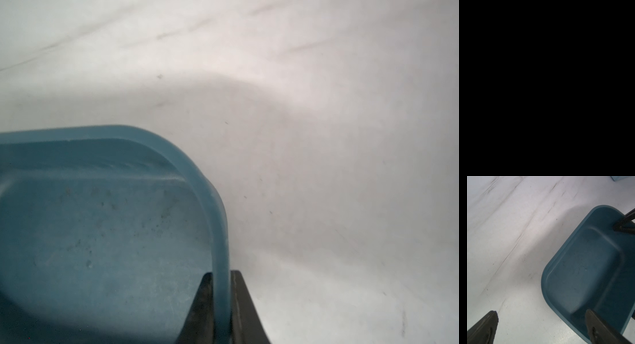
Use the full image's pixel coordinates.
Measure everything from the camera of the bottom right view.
sensor-to-box at pixel 600,270 distance ... 9.6 inches.
the box at pixel 600,270 horizontal side vs hand ... Right.
